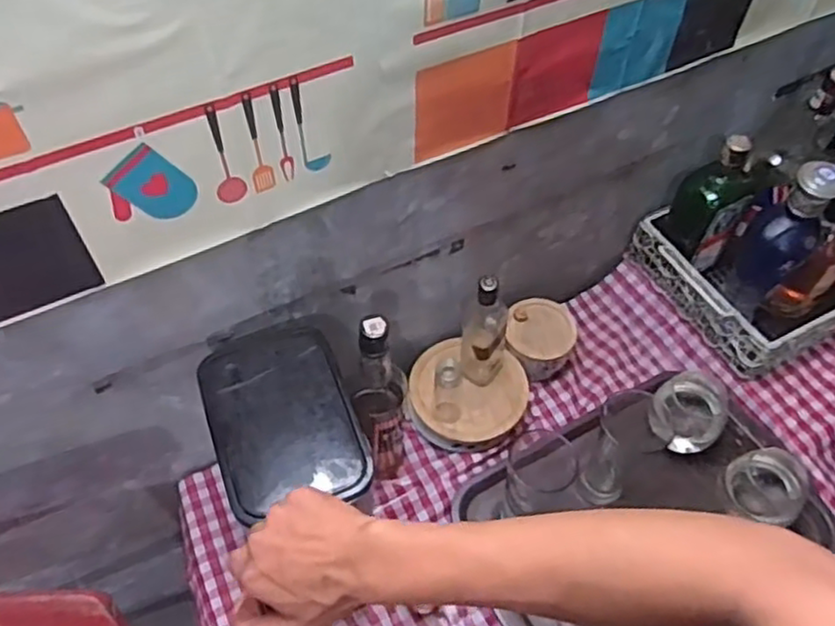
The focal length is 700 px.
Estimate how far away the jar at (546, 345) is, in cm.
97.0
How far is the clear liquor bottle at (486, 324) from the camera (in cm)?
85.3
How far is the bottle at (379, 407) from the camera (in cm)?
79.4
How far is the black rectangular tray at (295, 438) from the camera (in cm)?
67.6
